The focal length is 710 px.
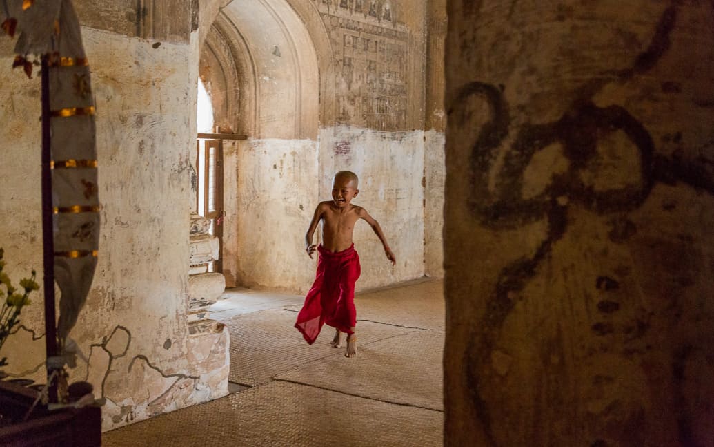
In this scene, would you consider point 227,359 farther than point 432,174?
No

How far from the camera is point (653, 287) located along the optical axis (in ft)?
4.93

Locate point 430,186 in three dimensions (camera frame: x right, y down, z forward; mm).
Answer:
(979, -485, 9406)

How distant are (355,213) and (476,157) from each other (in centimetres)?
432

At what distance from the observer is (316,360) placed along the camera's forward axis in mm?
5469

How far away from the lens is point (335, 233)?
591cm

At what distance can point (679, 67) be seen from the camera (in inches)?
60.2

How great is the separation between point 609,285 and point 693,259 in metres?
0.20

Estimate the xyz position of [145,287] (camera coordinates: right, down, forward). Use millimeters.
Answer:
(-1192, 362, 4004)

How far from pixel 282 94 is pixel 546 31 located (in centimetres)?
684

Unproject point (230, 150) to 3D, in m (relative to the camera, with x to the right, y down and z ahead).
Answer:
(-1.52, -0.88, 8.56)

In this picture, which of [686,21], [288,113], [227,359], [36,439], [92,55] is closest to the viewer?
[686,21]

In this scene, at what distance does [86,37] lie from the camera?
367cm

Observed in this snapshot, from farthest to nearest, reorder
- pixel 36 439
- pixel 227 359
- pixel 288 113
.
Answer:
pixel 288 113
pixel 227 359
pixel 36 439

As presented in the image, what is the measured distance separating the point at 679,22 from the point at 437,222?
7863 millimetres

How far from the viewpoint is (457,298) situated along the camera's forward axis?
1.72m

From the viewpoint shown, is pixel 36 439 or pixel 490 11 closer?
pixel 490 11

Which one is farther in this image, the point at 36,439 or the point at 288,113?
the point at 288,113

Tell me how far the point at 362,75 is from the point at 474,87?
22.5ft

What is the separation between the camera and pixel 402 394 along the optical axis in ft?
15.2

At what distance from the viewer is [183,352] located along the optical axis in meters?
4.22

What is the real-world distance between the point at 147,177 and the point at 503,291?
284cm

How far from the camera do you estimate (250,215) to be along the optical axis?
28.0ft
